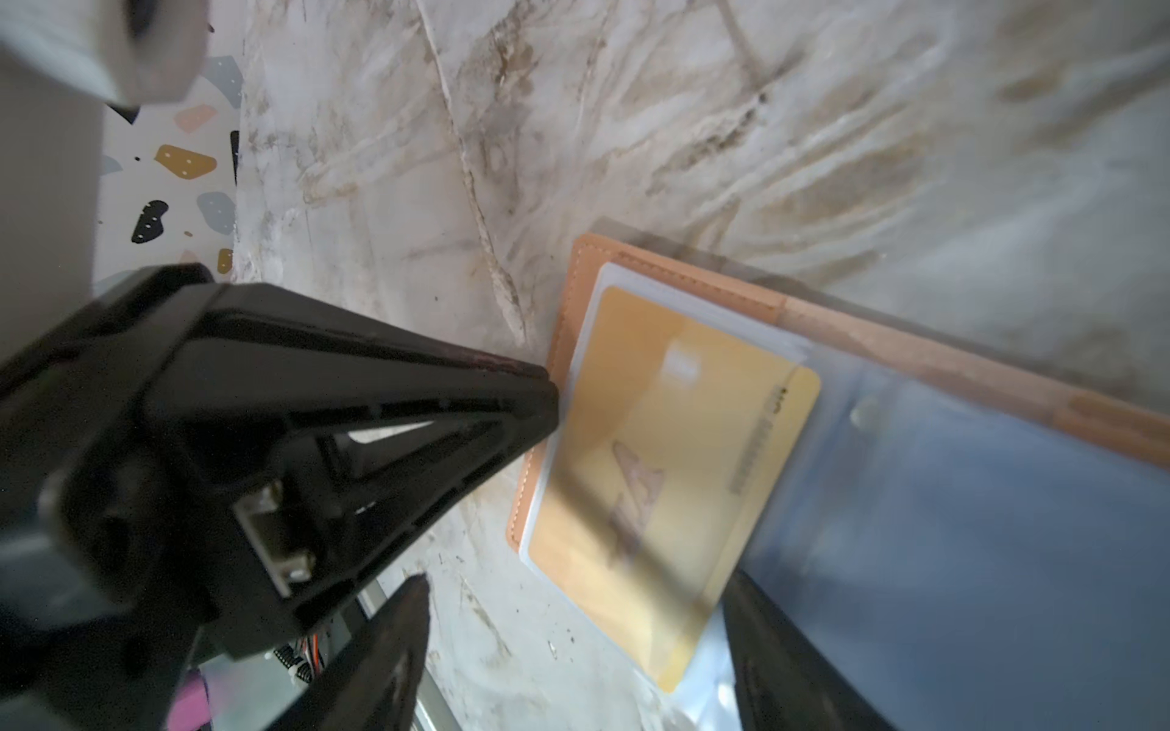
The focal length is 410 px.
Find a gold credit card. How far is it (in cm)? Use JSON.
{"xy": [688, 407], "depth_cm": 9.7}
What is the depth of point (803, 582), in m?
0.087
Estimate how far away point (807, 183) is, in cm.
8.8
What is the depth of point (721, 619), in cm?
9.7
